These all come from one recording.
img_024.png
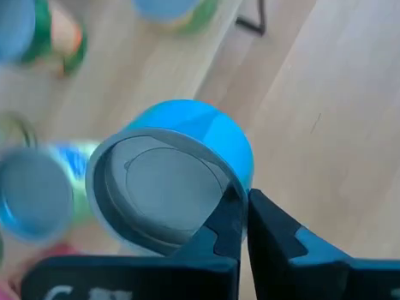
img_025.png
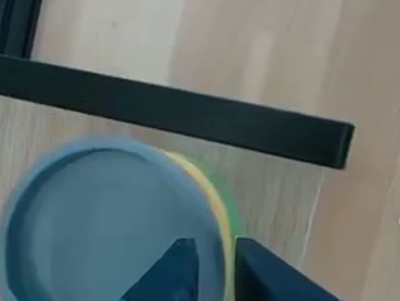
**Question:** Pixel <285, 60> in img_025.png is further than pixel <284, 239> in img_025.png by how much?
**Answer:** 149 mm, approximately.

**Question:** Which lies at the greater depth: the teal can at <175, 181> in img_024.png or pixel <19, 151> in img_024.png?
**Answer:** Farther: pixel <19, 151> in img_024.png

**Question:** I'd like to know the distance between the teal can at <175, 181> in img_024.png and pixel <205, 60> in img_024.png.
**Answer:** roughly 146 mm

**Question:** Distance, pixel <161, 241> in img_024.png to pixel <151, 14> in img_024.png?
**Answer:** That's roughly 163 mm.

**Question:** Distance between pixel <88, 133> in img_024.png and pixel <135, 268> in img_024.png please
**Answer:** ~250 mm

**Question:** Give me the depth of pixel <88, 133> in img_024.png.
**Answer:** About 264 mm from the camera.

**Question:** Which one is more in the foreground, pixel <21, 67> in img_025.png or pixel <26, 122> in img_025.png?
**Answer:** Pixel <21, 67> in img_025.png is nearer the lens.

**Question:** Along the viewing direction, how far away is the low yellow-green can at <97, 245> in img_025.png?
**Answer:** I'd say 130 mm.

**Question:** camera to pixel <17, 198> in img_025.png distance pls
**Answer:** That's 130 mm.

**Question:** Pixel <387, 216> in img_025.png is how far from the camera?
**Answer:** I'd estimate 278 mm.

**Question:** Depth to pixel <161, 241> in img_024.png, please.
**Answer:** Approximately 128 mm.

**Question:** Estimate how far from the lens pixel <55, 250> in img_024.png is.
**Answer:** Maybe 281 mm.

